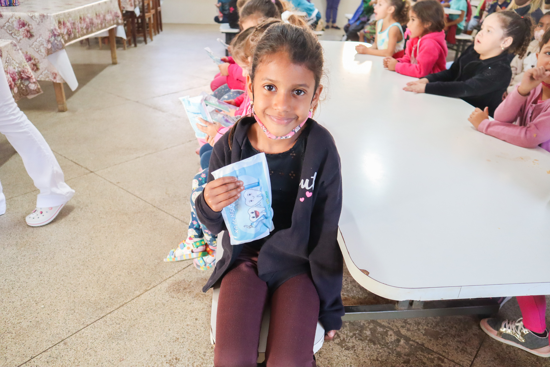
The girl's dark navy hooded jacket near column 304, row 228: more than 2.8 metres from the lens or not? No.
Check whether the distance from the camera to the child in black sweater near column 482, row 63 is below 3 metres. Yes.
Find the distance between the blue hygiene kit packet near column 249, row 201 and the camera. ~1.17 metres.
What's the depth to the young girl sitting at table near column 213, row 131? ~1.69 metres.
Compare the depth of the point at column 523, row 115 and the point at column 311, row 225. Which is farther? The point at column 523, row 115.
